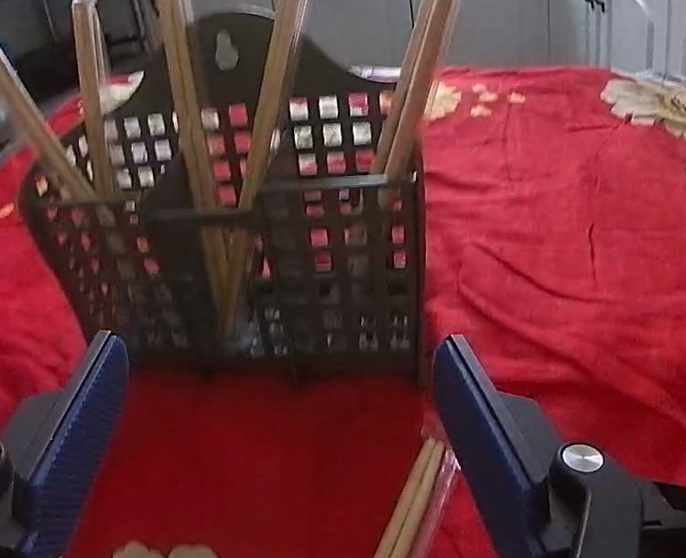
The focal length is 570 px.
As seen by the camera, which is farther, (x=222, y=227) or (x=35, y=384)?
(x=35, y=384)

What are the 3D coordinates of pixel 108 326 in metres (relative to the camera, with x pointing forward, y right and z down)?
(0.266, -0.117, 0.026)

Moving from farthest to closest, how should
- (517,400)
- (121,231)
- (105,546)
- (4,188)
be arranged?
(4,188) > (121,231) > (105,546) > (517,400)

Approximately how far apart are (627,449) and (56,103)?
4.703 ft

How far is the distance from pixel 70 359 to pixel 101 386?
0.695ft

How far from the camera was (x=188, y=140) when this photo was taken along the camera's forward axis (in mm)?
250

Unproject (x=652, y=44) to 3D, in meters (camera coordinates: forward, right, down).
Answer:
(0.781, 0.533, -0.367)

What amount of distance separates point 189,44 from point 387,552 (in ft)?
0.765

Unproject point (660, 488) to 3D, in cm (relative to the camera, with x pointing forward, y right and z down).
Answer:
(7.8, 5.3, 3.6)

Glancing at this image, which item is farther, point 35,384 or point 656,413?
point 35,384

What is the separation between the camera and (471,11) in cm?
145.0

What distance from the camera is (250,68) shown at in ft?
0.810

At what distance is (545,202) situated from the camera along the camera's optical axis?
0.355 metres

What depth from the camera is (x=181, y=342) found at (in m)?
0.268

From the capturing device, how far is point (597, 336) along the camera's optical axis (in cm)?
24.5

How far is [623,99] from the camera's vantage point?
0.462m

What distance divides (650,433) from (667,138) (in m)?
0.303

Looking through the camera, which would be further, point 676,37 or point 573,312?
point 676,37

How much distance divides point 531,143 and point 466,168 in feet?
0.224

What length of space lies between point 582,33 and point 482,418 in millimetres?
1346

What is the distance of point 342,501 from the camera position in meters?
0.212

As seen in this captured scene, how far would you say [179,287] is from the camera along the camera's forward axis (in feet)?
0.793

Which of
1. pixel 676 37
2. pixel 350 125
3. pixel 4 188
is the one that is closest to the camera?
pixel 350 125
